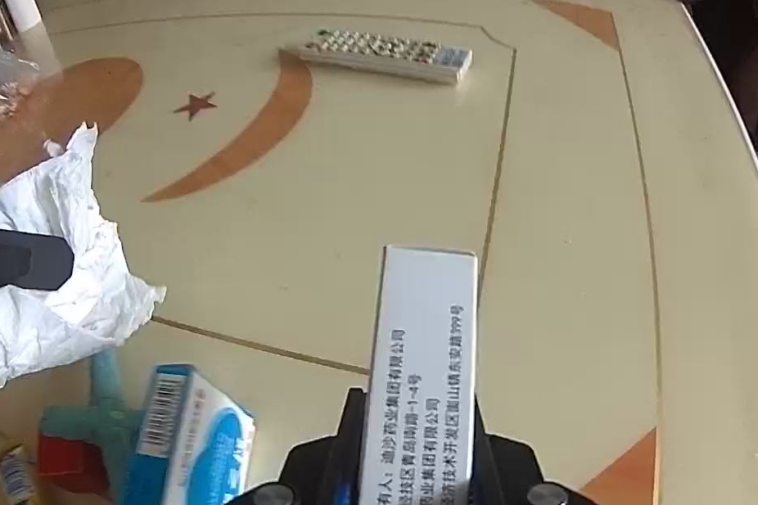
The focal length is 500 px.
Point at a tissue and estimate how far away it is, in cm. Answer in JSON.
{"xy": [39, 329], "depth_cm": 12.9}
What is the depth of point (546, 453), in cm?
21.5
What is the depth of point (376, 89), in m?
0.376
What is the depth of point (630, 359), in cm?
24.1
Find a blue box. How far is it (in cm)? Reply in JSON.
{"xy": [191, 445], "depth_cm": 16.3}
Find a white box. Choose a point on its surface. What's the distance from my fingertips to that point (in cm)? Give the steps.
Where the fingertips would meet: pixel (414, 415), depth ~ 12.9 cm
White box: pixel (417, 445), depth ~ 8.8 cm
Forward = object depth - fingertip depth = 8.8 - 12.9 = -4.1 cm
Right of the fingertips ~ 0.0 cm
Down from the fingertips ~ -0.6 cm
Total distance = sqrt(forward**2 + right**2 + down**2) = sqrt((-4.1)**2 + 0.0**2 + (-0.6)**2) = 4.1 cm
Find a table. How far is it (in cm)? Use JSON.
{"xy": [580, 257], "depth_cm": 27.9}
